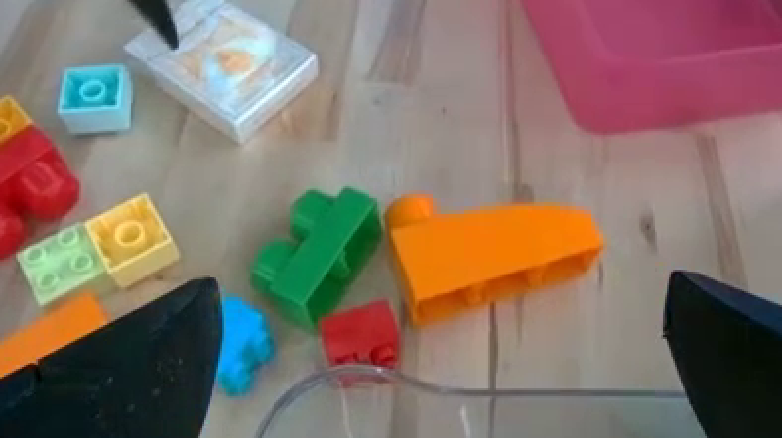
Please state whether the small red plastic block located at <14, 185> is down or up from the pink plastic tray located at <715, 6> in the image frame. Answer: down
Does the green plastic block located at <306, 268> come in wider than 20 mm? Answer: yes
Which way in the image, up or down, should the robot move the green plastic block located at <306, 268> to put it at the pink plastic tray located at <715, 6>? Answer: up
